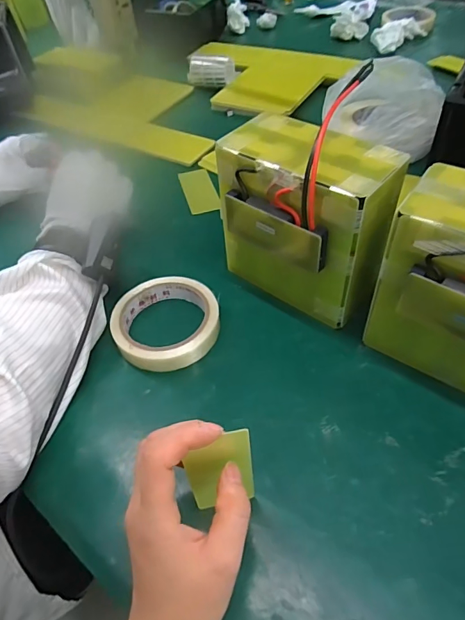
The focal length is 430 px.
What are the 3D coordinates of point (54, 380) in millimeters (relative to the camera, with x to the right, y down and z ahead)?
(-143, 56, 343)

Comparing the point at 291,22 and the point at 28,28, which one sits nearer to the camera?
the point at 291,22

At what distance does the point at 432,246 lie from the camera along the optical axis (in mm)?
271

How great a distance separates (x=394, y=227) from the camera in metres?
0.286

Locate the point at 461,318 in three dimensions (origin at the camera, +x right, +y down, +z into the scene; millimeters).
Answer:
(152, 6, 283)

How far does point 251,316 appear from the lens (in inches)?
16.32

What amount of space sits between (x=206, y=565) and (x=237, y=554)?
0.017 meters

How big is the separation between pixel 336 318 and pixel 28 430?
266 mm

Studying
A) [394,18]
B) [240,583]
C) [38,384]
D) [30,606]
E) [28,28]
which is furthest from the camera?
[28,28]

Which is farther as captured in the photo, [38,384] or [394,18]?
[394,18]

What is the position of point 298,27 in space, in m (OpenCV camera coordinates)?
(0.142, -0.614, 0.926)

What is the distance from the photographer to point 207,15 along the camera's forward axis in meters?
0.868

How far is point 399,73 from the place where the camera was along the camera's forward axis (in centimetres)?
59.8

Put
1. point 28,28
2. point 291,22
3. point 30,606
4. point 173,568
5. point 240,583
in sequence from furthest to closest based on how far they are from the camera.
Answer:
point 28,28
point 291,22
point 30,606
point 240,583
point 173,568

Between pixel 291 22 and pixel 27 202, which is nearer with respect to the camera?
pixel 27 202

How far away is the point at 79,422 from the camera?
0.354 meters

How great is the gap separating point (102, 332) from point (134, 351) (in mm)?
52

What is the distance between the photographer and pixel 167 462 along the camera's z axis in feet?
0.704

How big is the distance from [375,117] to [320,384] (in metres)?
0.372

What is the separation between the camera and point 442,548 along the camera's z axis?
27.5 centimetres

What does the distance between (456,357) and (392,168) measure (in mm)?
149

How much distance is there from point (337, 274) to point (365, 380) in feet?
0.300

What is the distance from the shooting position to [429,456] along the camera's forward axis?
0.314 m
